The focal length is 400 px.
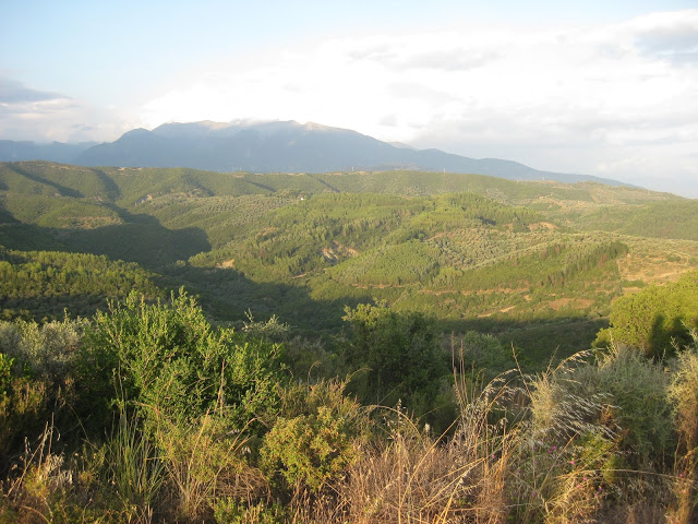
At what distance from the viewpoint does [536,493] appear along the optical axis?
10.4ft

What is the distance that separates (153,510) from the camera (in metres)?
3.14

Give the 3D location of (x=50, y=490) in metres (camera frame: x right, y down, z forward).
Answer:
(-2.15, 1.65, 2.91)

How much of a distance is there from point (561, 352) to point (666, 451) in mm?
28335

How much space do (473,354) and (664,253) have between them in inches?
1870

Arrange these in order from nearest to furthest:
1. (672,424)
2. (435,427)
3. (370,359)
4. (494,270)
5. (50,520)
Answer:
(50,520)
(672,424)
(435,427)
(370,359)
(494,270)

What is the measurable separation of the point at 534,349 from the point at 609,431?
101ft

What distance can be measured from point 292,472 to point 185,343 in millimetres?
2692

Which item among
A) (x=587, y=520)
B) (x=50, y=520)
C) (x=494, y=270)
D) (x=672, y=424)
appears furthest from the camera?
(x=494, y=270)

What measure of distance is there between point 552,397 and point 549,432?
49 cm

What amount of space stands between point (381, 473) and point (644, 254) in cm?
6586

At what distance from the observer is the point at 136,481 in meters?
3.26

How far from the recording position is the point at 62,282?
125ft

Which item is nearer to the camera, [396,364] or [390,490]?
[390,490]

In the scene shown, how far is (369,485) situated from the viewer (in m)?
3.17

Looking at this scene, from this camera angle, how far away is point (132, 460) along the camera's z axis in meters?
3.48

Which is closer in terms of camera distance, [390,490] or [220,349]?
[390,490]

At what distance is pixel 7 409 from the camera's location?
12.4ft

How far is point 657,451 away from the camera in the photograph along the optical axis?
437cm

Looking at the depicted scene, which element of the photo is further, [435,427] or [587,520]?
[435,427]

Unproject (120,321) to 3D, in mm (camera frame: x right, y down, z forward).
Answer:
(-3114, 810, 5496)

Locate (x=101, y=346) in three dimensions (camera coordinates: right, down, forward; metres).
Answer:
(-3.17, 1.09, 5.18)

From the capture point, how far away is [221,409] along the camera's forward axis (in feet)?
13.3
